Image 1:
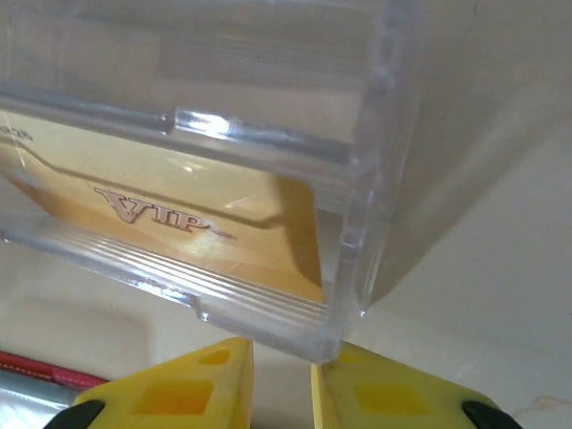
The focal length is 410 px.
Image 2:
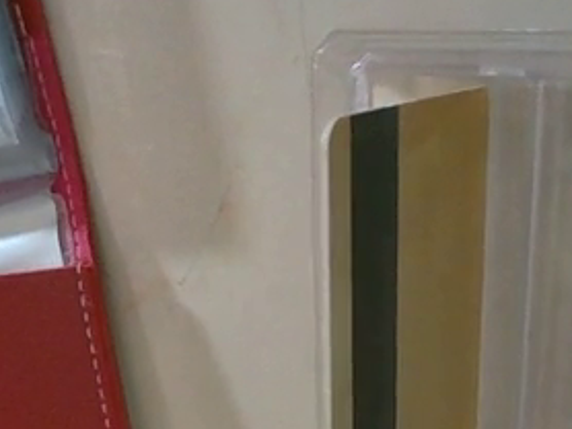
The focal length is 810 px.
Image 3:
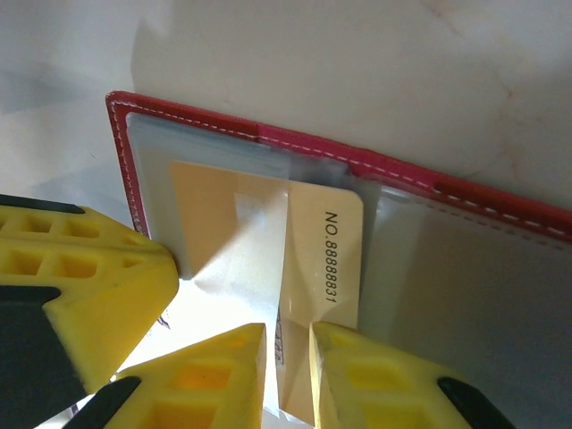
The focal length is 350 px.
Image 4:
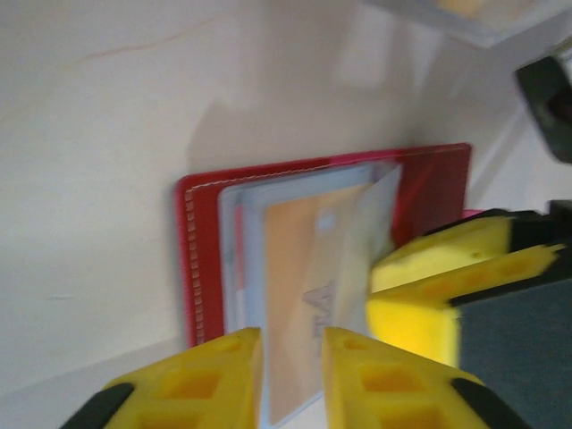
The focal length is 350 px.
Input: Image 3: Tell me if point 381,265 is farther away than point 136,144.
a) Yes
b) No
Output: b) No
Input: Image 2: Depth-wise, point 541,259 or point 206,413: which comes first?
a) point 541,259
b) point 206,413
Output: a) point 541,259
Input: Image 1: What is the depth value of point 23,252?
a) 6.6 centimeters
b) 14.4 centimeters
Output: b) 14.4 centimeters
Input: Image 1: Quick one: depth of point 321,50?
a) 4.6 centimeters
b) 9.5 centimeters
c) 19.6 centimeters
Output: b) 9.5 centimeters
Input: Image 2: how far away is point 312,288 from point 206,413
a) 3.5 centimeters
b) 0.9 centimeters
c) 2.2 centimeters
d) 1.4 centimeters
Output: a) 3.5 centimeters
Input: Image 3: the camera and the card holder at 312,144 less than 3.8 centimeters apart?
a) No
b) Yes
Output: a) No
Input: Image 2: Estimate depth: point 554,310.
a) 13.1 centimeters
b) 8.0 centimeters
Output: a) 13.1 centimeters
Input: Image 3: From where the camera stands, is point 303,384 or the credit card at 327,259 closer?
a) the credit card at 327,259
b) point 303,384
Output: a) the credit card at 327,259
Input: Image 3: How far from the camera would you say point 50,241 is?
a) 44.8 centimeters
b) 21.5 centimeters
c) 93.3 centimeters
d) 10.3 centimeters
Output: d) 10.3 centimeters
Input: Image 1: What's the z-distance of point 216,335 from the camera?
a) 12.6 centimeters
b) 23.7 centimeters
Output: a) 12.6 centimeters
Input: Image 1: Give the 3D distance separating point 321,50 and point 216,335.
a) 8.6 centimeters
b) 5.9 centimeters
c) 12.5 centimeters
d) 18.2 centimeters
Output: a) 8.6 centimeters
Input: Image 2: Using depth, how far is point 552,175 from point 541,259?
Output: 1.4 centimeters
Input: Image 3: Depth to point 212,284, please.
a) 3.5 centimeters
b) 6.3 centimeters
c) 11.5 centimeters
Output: c) 11.5 centimeters
